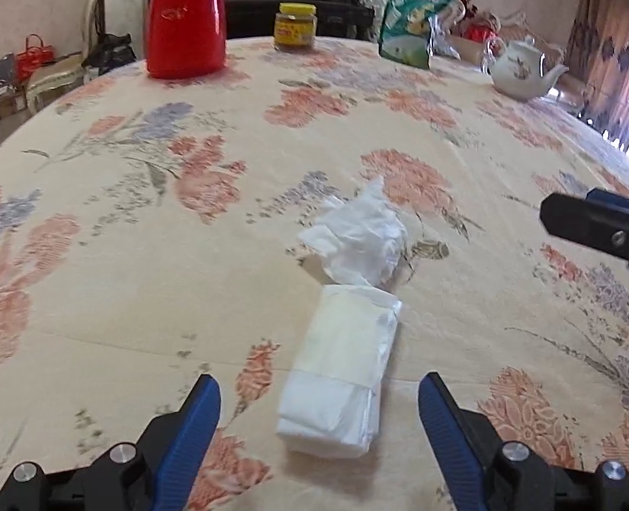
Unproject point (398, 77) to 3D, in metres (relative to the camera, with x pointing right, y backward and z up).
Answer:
(0.160, -0.638, 0.349)

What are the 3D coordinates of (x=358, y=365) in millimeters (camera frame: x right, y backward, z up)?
(19, -152, -47)

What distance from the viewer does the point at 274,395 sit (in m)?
0.163

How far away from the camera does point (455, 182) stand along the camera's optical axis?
0.343 metres

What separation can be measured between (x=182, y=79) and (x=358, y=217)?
0.459 metres

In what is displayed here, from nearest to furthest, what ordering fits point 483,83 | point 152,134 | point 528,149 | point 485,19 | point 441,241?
point 441,241
point 152,134
point 528,149
point 483,83
point 485,19

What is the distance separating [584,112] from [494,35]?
2.011 meters

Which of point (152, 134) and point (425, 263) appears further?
point (152, 134)

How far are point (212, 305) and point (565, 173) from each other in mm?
510

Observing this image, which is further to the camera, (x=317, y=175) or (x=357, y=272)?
(x=317, y=175)

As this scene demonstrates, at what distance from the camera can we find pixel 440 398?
0.100m

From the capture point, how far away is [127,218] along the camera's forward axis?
0.816ft

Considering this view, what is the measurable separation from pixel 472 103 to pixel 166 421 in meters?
0.689

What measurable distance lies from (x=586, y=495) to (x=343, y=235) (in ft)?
0.571

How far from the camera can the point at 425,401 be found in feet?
0.369

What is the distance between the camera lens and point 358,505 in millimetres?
127

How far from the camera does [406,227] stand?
0.275 meters

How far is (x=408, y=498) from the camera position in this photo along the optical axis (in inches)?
5.10

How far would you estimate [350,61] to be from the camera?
0.682 m

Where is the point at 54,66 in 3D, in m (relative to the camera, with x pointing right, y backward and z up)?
(-1.904, -1.922, 1.459)

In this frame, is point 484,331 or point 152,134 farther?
point 152,134

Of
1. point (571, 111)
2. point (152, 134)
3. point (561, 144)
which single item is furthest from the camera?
point (571, 111)

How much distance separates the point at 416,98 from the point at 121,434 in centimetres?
58.6
